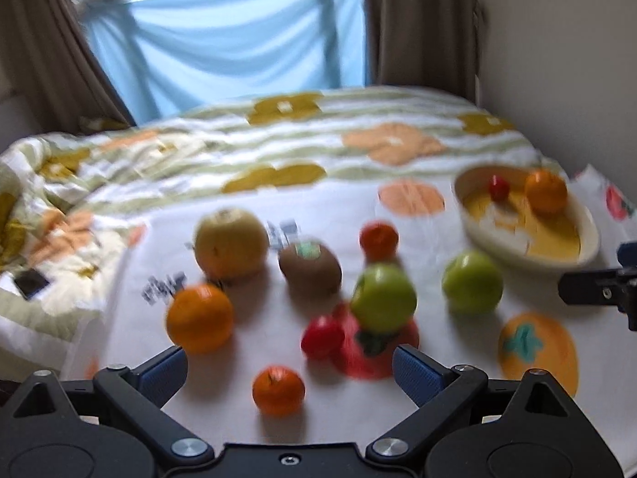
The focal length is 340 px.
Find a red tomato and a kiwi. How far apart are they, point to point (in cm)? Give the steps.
Red tomato: at (322, 337), depth ≈ 25.2 cm
Kiwi: at (309, 267), depth ≈ 29.1 cm
Offset in the image plane ≈ 5.4 cm
Depth offset = 29.1 - 25.2 = 3.9 cm
Total distance = sqrt(offset in the image plane^2 + depth offset^2) = sqrt(5.4^2 + 3.9^2) = 6.7 cm
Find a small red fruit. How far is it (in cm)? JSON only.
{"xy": [500, 189], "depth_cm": 35.7}
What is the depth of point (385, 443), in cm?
6.2
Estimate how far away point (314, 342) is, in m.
0.252
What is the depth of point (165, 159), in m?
0.980
